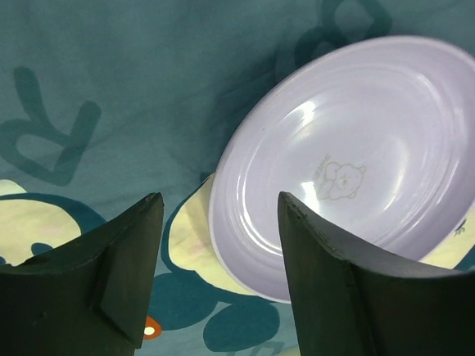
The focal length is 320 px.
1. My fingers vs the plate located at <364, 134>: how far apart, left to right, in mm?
right: 96mm
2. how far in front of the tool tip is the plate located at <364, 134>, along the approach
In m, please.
about 0.068m
